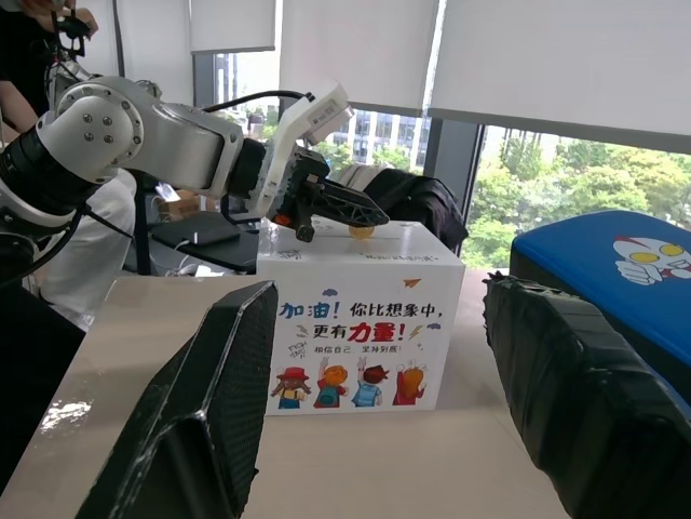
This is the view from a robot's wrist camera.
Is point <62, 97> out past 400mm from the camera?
no

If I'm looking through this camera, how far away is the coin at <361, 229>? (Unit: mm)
380mm

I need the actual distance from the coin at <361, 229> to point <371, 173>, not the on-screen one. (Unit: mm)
682mm

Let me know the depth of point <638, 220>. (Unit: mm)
454mm

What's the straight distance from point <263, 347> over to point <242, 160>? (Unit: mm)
252mm

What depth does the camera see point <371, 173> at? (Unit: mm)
1035mm

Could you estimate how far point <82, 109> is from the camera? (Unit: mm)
263mm

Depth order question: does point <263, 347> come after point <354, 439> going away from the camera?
no

